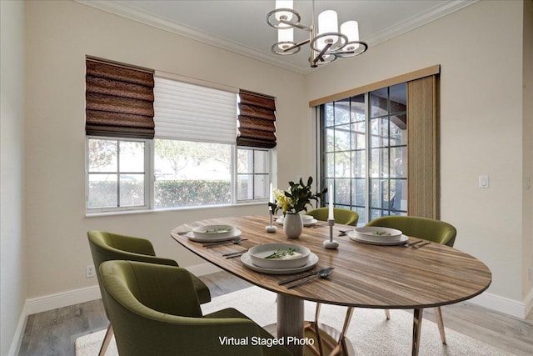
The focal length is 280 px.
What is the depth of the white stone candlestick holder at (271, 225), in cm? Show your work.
Endpoints: (271, 208), (267, 232)
True span ≈ 15.7 cm
Apparent span = √((271 − 267)² + (232 − 208)²) = 24 px
Depth = focal length × true span ÷ apparent span = 280 × 15.7 ÷ 24 = 183.2 cm
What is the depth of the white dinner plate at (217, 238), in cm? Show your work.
Endpoints: (187, 237), (241, 234)
True span ≈ 30.3 cm
Apparent span = √((241 − 187)² + (237 − 234)²) = 54 px
Depth = focal length × true span ÷ apparent span = 280 × 30.3 ÷ 54 = 157.1 cm
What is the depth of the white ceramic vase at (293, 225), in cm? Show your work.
Endpoints: (293, 212), (293, 239)
True span ≈ 15.2 cm
Apparent span = 239 − 212 = 27 px
Depth = focal length × true span ÷ apparent span = 280 × 15.2 ÷ 27 = 157.6 cm
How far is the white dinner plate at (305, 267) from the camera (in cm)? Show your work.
Endpoints: (240, 260), (318, 260)
True span ≈ 30.7 cm
Apparent span = 318 − 240 = 78 px
Depth = focal length × true span ÷ apparent span = 280 × 30.7 ÷ 78 = 110.2 cm
